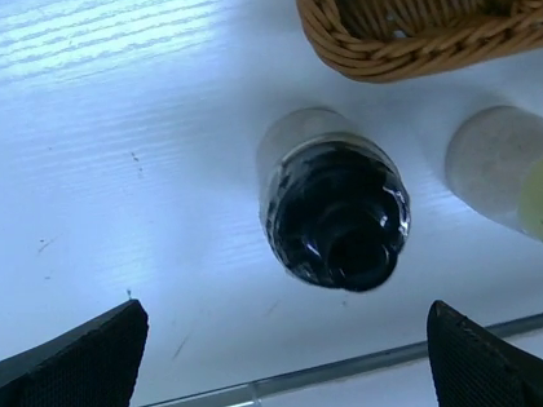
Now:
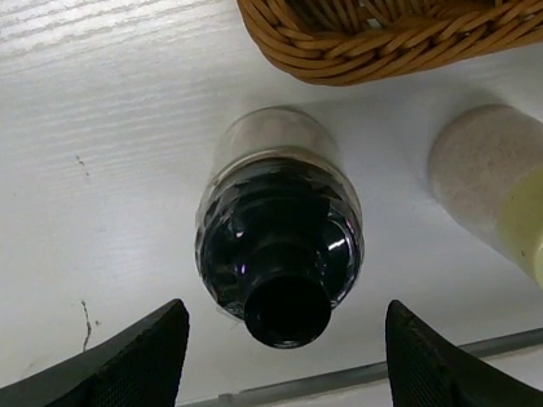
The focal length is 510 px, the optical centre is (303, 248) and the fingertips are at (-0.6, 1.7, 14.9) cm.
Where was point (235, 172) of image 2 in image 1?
[299, 154]
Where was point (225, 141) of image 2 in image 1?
[270, 137]
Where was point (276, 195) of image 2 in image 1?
[340, 169]
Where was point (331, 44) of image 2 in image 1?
[376, 47]
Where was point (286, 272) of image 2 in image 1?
[358, 226]
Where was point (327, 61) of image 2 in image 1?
[372, 61]
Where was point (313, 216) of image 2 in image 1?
[372, 186]
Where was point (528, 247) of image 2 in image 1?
out of view
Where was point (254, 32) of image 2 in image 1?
[311, 36]
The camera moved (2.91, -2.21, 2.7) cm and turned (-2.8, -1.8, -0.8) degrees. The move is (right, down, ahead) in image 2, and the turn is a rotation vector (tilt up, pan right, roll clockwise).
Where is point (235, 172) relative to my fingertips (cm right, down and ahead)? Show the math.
Match in image 1: (299, 154)
Lens distortion: small
With the camera's turn undone = (299, 154) rotated by (2.8, 1.8, 0.8) degrees = (317, 128)
Disparity in x = 317 − 235 = 82 px
Pixels from centre = 317 − 303 = 14 px
Depth = (focal length × move right − pixels from centre × move ahead) ÷ disparity = (510 × 2.91 − 14 × 2.7) ÷ 82 = (1484.1 − 37.8) ÷ 82 = 1446.3 ÷ 82 = 17.6 cm
Right of the camera = (x − centre x) × depth ÷ focal length = (235 − 303) × 17.6 ÷ 510 = -2.3 cm
Down from the camera = (y − centre y) × depth ÷ focal length = (172 − 248) × 17.6 ÷ 510 = -2.6 cm
From the fingertips = (right, down, depth) − fingertips = (-2.3, -2.6, 17.6) − (-0.6, 1.7, 14.9) = (-1.7, -4.3, 2.7) cm
Would closing now pinch that exact spot? no
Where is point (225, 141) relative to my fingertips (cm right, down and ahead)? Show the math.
Match in image 1: (270, 137)
Lens distortion: small
With the camera's turn undone = (270, 137) rotated by (2.8, 1.8, 0.8) degrees = (288, 110)
Disparity in x = 288 − 225 = 63 px
Pixels from centre = 288 − 303 = -15 px
Depth = (focal length × move right − pixels from centre × move ahead) ÷ disparity = (510 × 2.91 − (-15) × 2.7) ÷ 63 = (1484.1 − (-40.5)) ÷ 63 = 1524.6 ÷ 63 = 24.2 cm
Right of the camera = (x − centre x) × depth ÷ focal length = (225 − 303) × 24.2 ÷ 510 = -3.7 cm
Down from the camera = (y − centre y) × depth ÷ focal length = (141 − 248) × 24.2 ÷ 510 = -5.1 cm
From the fingertips = (right, down, depth) − fingertips = (-3.7, -5.1, 24.2) − (-0.6, 1.7, 14.9) = (-3.1, -6.8, 9.3) cm
Would closing now pinch that exact spot? no
